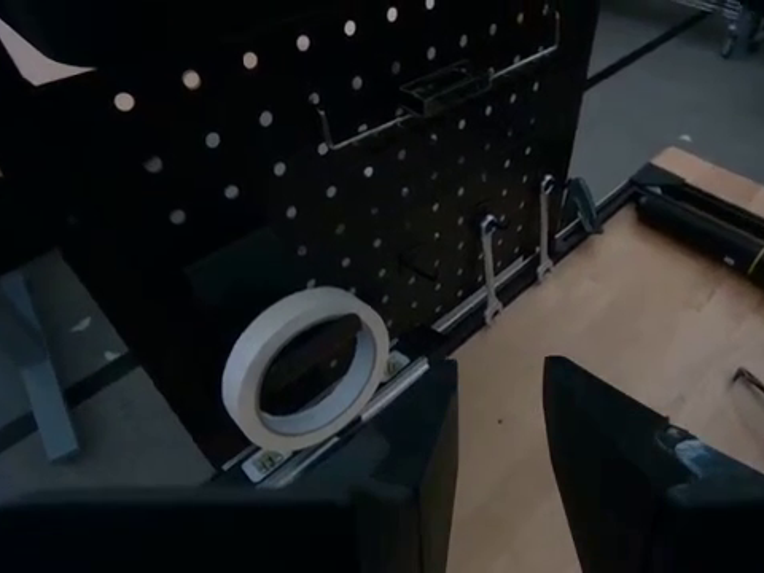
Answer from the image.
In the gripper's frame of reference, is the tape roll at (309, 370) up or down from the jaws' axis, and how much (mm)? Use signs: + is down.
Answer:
90
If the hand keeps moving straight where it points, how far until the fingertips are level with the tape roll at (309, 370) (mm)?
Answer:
169
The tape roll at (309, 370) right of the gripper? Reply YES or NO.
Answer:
NO
